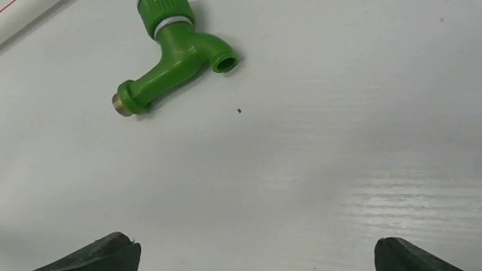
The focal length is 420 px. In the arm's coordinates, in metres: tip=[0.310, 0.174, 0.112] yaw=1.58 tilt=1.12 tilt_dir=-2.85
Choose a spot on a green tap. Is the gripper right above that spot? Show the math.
Green tap: pixel (193, 49)
Where the gripper would land: (349, 253)
Error right in the image ≈ -0.101 m
Error up in the image ≈ 0.144 m
Image right, in the arm's axes = (cos(yaw), sin(yaw)) = (cos(1.58), sin(1.58)) = (-0.009, 1.000)
Image up, in the arm's axes = (-sin(yaw), cos(yaw)) = (-1.000, -0.009)
Move = error right × image right + error up × image up = -0.101 × (-0.009, 1.000) + 0.144 × (-1.000, -0.009) = (-0.143, -0.102) m
New position = tip + move = (0.310, 0.174) + (-0.143, -0.102) = (0.167, 0.072) m
Distance to move = √((-0.143)² + (-0.102)²) = 0.176 m
Lined up (within 0.02 m)? 0.176 ≥ 0.02, so no
